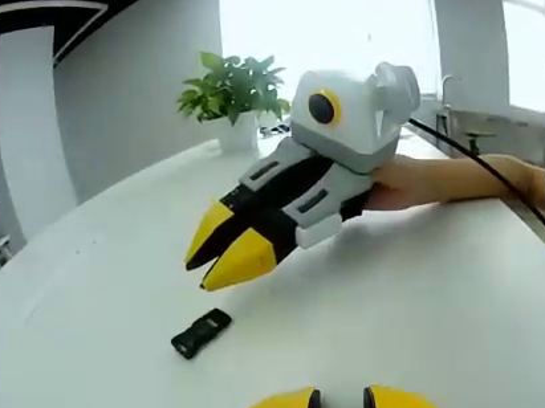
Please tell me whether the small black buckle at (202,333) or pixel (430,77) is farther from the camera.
Pixel (430,77).
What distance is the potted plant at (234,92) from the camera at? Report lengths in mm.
846 millimetres.
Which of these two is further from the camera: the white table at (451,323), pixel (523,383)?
The white table at (451,323).
